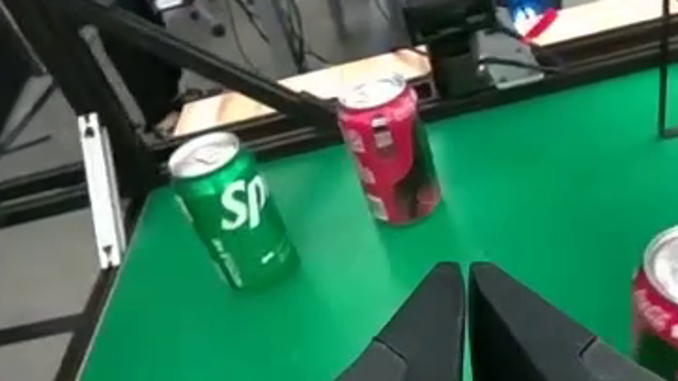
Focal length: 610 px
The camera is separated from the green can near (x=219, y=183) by 43.6 cm.
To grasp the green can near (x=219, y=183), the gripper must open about 5.9 cm.
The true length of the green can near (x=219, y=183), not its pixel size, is 12.7 cm.
